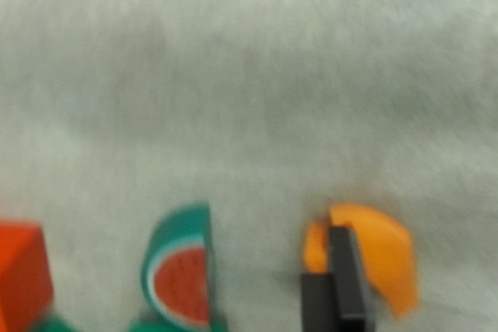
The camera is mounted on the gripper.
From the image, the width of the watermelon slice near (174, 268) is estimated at 1.0 inches.
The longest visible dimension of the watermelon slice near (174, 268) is 1.9 inches.
